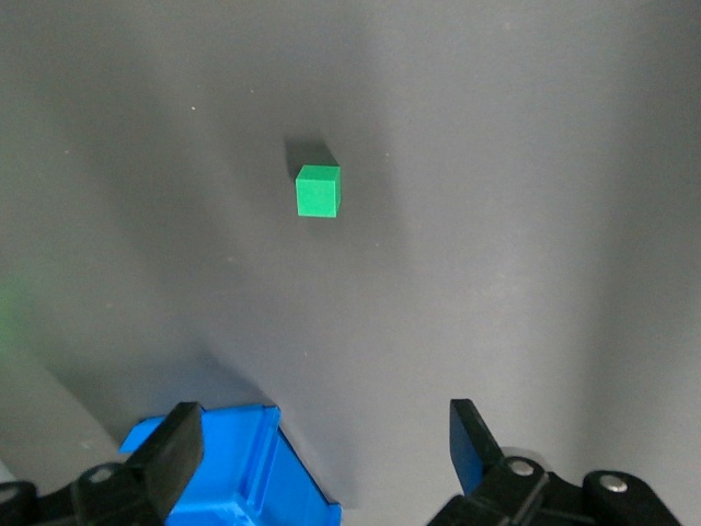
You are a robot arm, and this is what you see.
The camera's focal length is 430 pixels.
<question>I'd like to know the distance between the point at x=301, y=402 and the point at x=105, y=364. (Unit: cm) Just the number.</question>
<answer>27.6</answer>
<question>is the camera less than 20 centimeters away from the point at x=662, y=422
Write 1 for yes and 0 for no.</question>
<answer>0</answer>
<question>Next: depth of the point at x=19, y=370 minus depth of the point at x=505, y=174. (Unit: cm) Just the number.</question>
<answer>22.3</answer>
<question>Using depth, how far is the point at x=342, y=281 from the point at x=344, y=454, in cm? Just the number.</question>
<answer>32.6</answer>
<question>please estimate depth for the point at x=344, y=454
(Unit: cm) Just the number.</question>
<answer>64.9</answer>
